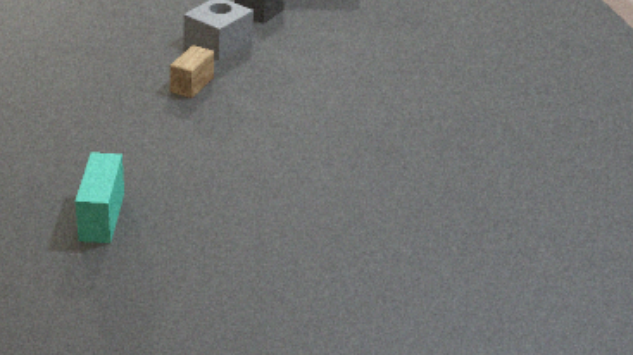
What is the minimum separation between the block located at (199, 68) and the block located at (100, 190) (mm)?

186

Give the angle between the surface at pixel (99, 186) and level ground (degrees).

0

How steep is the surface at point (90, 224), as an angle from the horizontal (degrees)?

90

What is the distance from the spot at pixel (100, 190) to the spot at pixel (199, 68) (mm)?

262

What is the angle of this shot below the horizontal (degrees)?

36

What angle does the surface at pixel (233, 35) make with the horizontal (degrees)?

90

